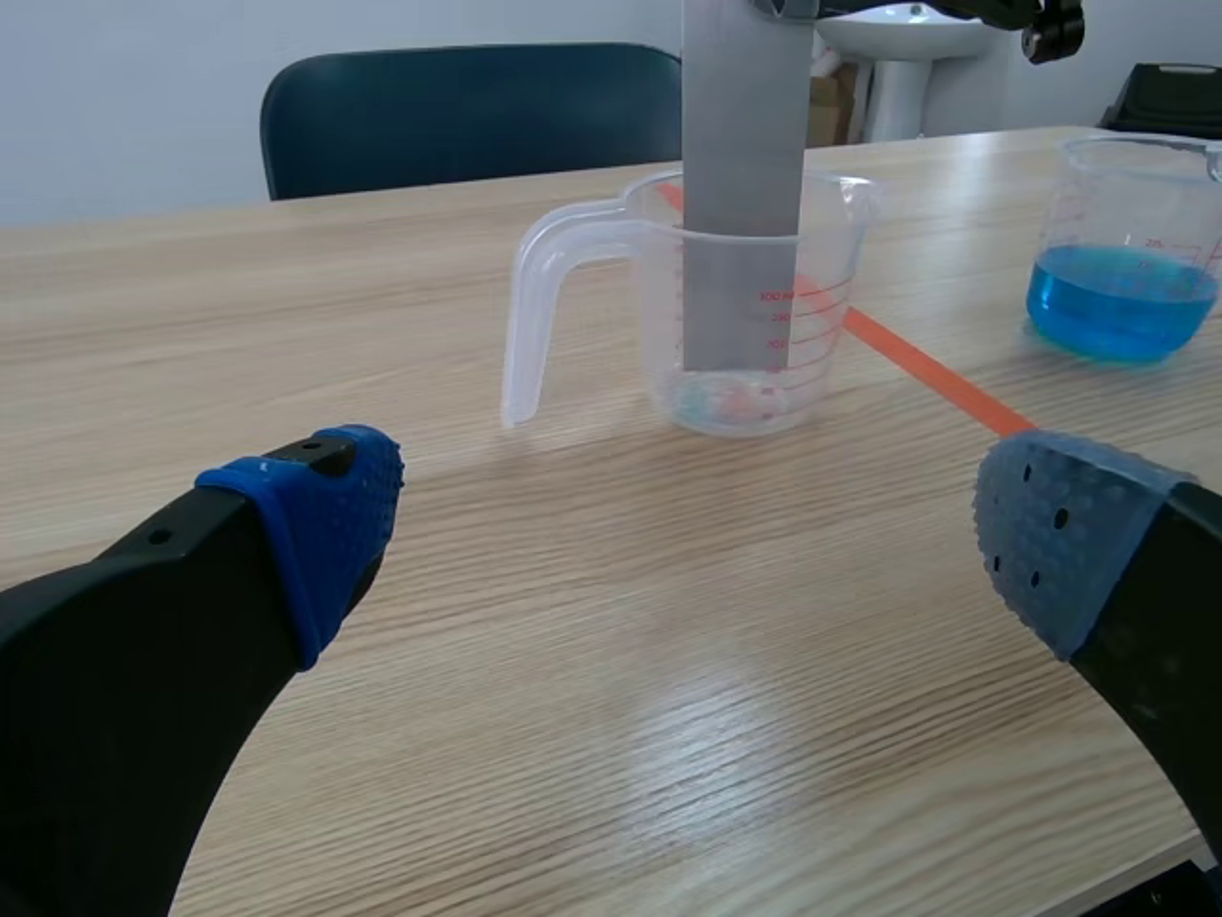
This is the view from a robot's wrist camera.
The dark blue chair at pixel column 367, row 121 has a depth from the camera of 24.4 inches.
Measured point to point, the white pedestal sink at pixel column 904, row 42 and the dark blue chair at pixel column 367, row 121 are 54.3 inches apart.
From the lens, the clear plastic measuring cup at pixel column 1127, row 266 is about 13.2 inches away.
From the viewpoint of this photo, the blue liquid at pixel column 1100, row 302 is 13.6 inches away.
